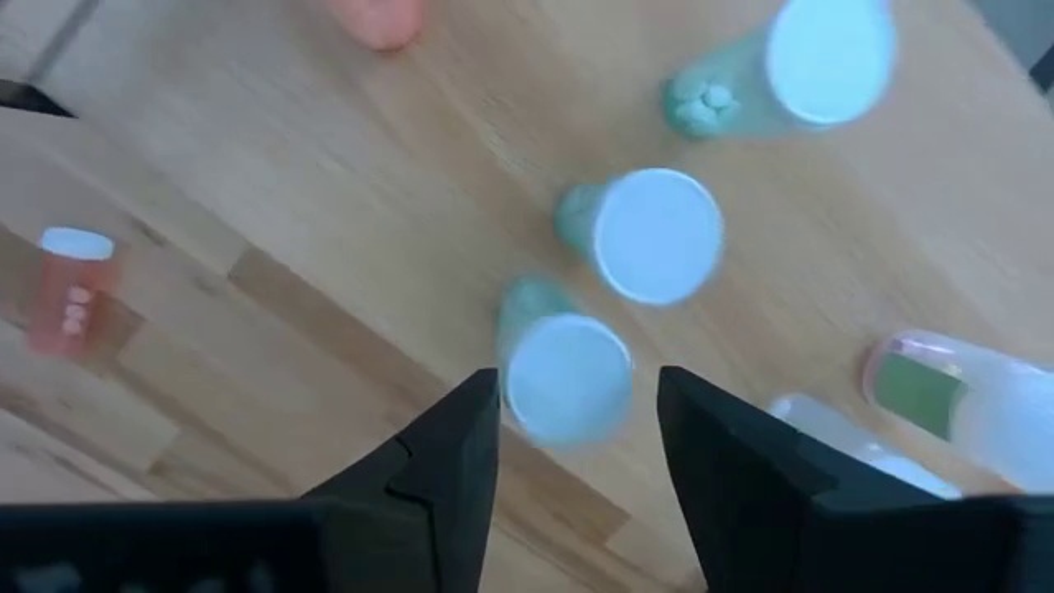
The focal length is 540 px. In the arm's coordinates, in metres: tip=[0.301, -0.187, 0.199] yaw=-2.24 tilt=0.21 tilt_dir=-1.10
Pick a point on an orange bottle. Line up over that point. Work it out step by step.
Orange bottle: pixel (78, 249)
Going straight down, the gripper lands at: (589, 388)
Gap right in the picture: about -0.223 m
Gap up in the picture: about 0.015 m
Picture right, in the arm's axes = (cos(yaw), sin(yaw)) = (cos(-2.24), sin(-2.24)) = (-0.620, -0.784)
Picture up, in the arm's axes = (-sin(yaw), cos(yaw)) = (0.784, -0.620)
Move = gap right * picture right + gap up * picture up = -0.223 * (-0.620, -0.784) + 0.015 * (0.784, -0.620) = (0.150, 0.166) m
New position = tip + move = (0.301, -0.187) + (0.150, 0.166) = (0.451, -0.021) m
Distance to move = sqrt(0.150^2 + 0.166^2) = 0.224 m
Lined up already (within 0.02 m)? 0.224 >= 0.02, so no
